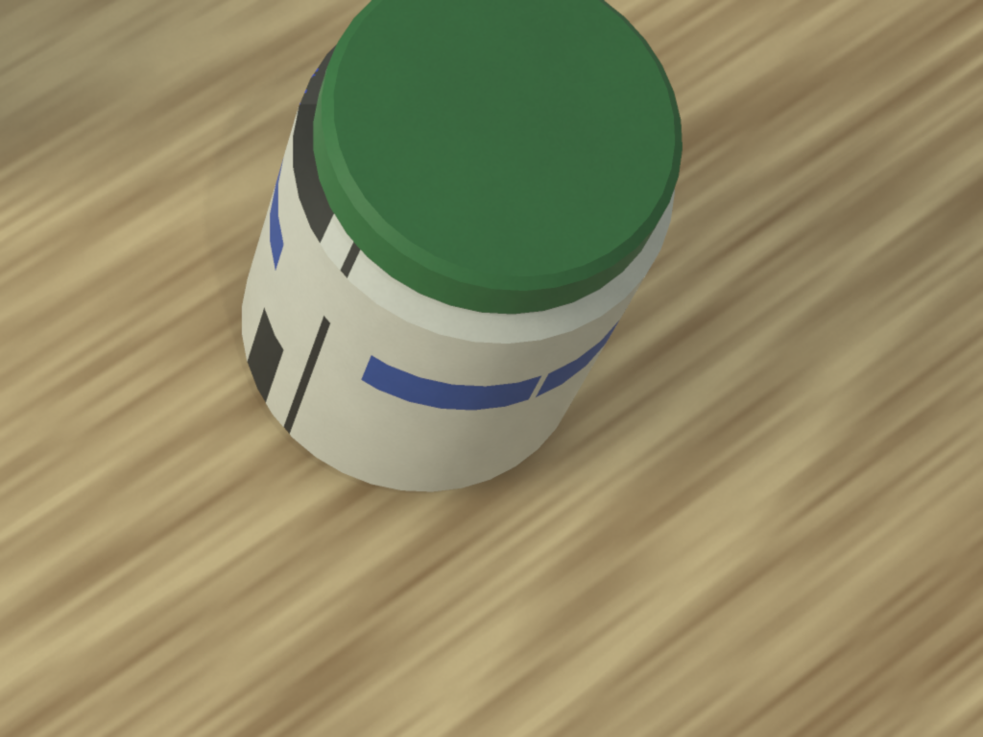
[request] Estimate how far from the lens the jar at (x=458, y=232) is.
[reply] Around 57 cm.
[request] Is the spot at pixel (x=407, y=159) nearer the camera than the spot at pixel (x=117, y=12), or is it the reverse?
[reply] The spot at pixel (x=407, y=159).
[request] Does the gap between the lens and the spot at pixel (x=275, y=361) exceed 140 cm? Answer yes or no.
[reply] No.
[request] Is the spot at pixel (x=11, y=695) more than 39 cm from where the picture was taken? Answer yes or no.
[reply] Yes.
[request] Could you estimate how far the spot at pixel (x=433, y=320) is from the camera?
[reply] Around 58 cm.
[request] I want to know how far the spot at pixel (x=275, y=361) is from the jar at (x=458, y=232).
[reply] Around 8 cm.
